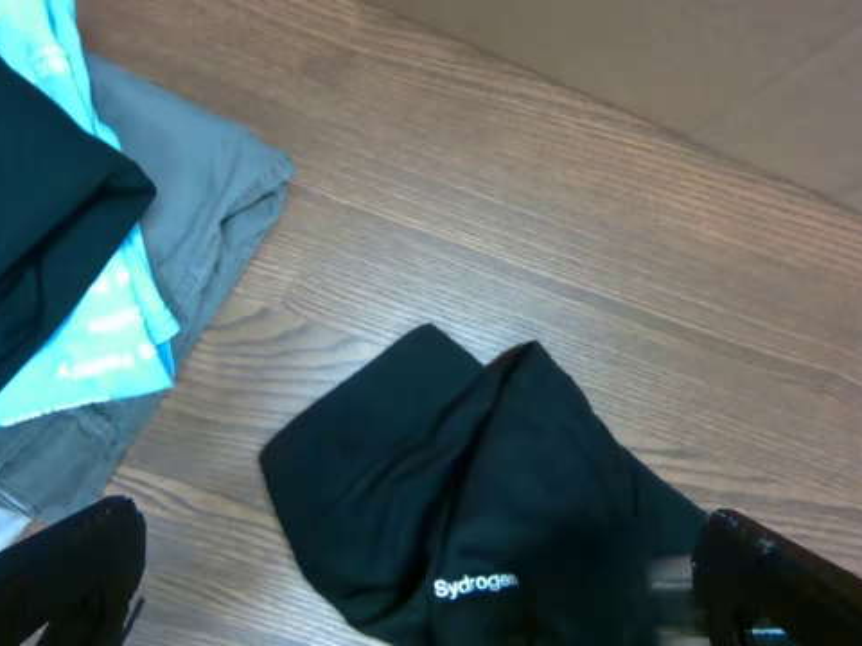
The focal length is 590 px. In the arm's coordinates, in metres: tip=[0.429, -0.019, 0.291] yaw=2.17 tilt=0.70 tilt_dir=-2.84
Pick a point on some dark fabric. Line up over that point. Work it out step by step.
Dark fabric: at (0, 203)
Spot straight below the gripper: (313, 468)
Error right in the picture ≈ -0.146 m
Error up in the picture ≈ 0.116 m
Picture right, in the arm's axes = (cos(yaw), sin(yaw)) = (cos(2.17), sin(2.17)) = (-0.564, 0.826)
Picture up, in the arm's axes = (-sin(yaw), cos(yaw)) = (-0.826, -0.564)
Move = error right × picture right + error up × picture up = -0.146 × (-0.564, 0.826) + 0.116 × (-0.826, -0.564) = (-0.013, -0.186) m
Goal = tip + move = (0.429, -0.019) + (-0.013, -0.186) = (0.416, -0.205) m
Length of the move = √((-0.013)² + (-0.186)²) = 0.186 m
Lined up to begin with (within 0.02 m)? 0.186 ≥ 0.02, so no
